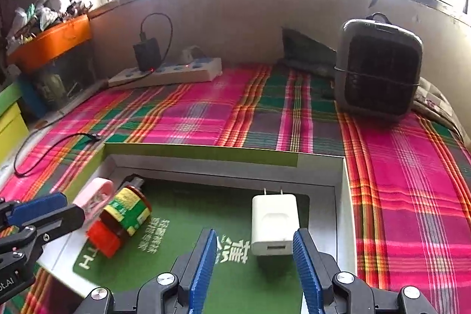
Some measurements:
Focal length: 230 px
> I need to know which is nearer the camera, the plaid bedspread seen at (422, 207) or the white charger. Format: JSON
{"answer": "white charger"}
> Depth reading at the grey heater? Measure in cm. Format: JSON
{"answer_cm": 23}
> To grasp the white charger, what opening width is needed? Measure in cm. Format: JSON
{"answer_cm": 3}
